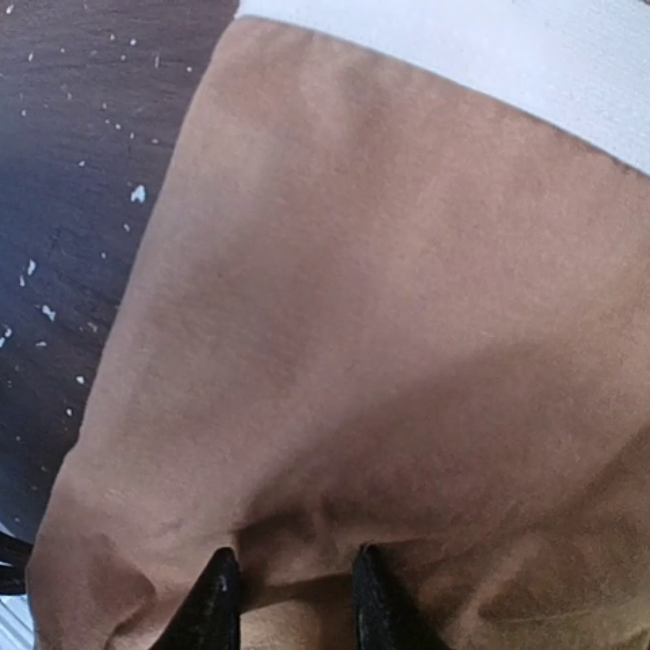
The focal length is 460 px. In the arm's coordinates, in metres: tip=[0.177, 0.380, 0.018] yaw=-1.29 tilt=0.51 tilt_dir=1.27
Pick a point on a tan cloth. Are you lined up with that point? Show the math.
Tan cloth: pixel (416, 325)
Spot straight below the gripper: (296, 568)
Offset right in the image: about 0.023 m
Offset up in the image: about 0.055 m
Image right, in the arm's axes = (cos(yaw), sin(yaw)) = (cos(-1.29), sin(-1.29)) = (0.277, -0.961)
Image up, in the arm's axes = (-sin(yaw), cos(yaw)) = (0.961, 0.277)
Move = offset right * image right + offset up * image up = 0.023 * (0.277, -0.961) + 0.055 * (0.961, 0.277) = (0.059, -0.007) m
Target = tip + move = (0.177, 0.380) + (0.059, -0.007) = (0.236, 0.373) m
Length of the move = sqrt(0.059^2 + (-0.007)^2) = 0.059 m
Lined up (within 0.02 m)? 0.059 >= 0.02, so no
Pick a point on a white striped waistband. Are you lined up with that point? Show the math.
White striped waistband: pixel (618, 73)
Spot straight below the gripper: (296, 568)
Offset right in the image: about 0.063 m
Offset up in the image: about 0.102 m
Image right, in the arm's axes = (cos(yaw), sin(yaw)) = (cos(-1.29), sin(-1.29)) = (0.277, -0.961)
Image up, in the arm's axes = (-sin(yaw), cos(yaw)) = (0.961, 0.277)
Move = offset right * image right + offset up * image up = 0.063 * (0.277, -0.961) + 0.102 * (0.961, 0.277) = (0.115, -0.032) m
Target = tip + move = (0.177, 0.380) + (0.115, -0.032) = (0.292, 0.348) m
Length of the move = sqrt(0.115^2 + (-0.032)^2) = 0.119 m
Lined up (within 0.02 m)? 0.119 >= 0.02, so no
